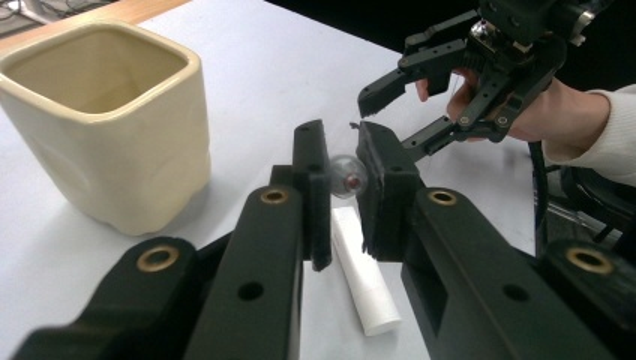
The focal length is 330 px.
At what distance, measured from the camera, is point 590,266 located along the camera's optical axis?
6.1cm

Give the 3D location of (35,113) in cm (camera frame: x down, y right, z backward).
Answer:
(-3.1, -13.1, -14.9)

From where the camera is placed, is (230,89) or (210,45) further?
(210,45)

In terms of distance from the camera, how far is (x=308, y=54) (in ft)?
1.422

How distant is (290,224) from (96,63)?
0.212 meters

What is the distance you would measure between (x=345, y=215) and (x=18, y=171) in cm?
24.7

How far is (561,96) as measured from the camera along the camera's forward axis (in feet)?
0.883

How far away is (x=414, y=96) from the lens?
1.352 ft

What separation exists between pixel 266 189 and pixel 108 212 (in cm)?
16.6

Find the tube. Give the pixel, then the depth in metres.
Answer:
(365, 281), 0.210 metres

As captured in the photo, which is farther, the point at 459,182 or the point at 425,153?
the point at 459,182

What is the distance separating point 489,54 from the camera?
0.749 ft

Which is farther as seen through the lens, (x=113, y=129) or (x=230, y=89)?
(x=230, y=89)

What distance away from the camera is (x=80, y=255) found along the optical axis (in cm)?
21.0

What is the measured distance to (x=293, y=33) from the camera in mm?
465

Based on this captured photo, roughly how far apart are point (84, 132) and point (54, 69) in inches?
2.94

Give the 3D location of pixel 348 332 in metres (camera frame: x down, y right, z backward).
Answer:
(0.098, 0.020, -0.209)

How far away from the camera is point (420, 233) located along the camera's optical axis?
0.245ft
